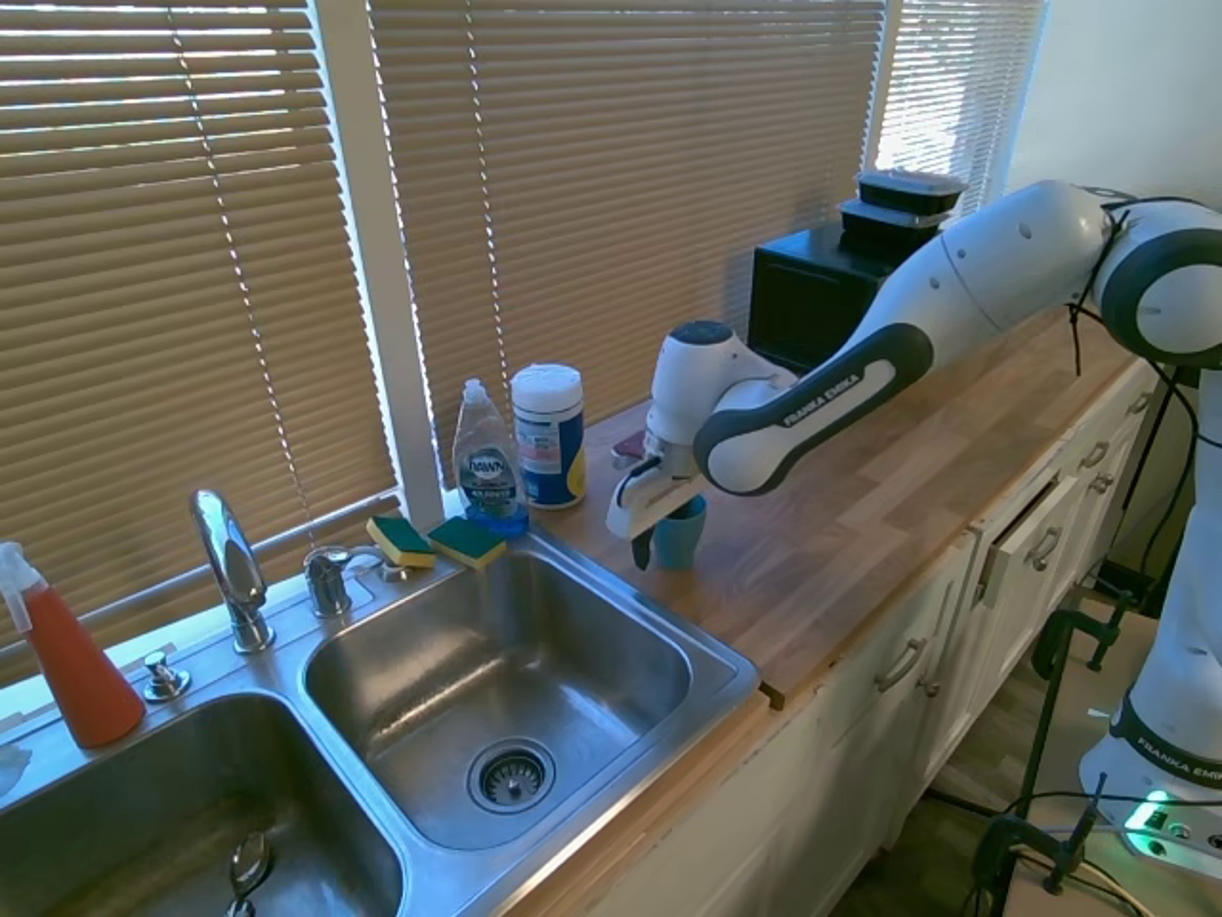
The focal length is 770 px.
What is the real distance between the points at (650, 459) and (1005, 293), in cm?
41.6
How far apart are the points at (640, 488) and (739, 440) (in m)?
0.171
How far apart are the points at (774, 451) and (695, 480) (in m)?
0.239
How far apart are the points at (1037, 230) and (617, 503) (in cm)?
50.7
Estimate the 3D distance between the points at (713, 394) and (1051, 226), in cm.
35.6
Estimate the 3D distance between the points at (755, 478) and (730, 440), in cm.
4.7
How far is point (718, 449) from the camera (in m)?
0.779
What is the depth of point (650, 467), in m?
0.909
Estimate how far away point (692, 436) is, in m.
0.890
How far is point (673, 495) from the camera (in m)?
0.964
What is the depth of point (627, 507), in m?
0.907
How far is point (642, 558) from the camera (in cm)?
101.8
